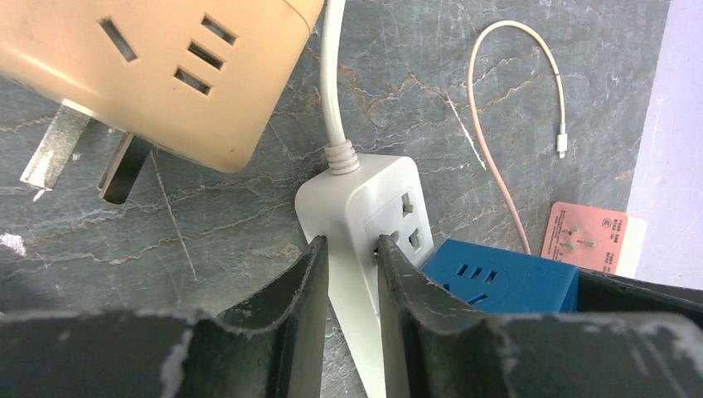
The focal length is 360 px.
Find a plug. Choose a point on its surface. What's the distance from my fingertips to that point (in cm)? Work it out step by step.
Where the fingertips would meet: at (352, 245), depth ~ 14.9 cm
Plug: at (508, 282), depth ~ 14.7 cm
Forward = object depth - fingertip depth = 14.7 - 14.9 = -0.2 cm
Right of the fingertips ~ 6.4 cm
Down from the fingertips ~ 1.5 cm
Total distance = sqrt(forward**2 + right**2 + down**2) = sqrt((-0.2)**2 + 6.4**2 + 1.5**2) = 6.6 cm
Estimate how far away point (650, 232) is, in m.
0.482
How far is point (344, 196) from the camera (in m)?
0.138
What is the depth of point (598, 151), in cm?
37.3
